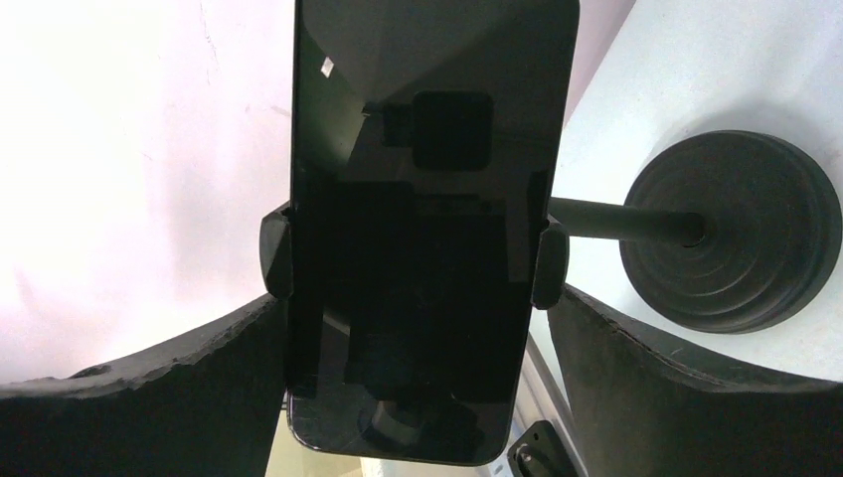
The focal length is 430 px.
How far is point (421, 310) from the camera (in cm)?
12.4
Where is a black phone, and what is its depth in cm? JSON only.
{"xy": [431, 79], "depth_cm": 10.7}
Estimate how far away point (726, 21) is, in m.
0.242
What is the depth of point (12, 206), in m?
0.338
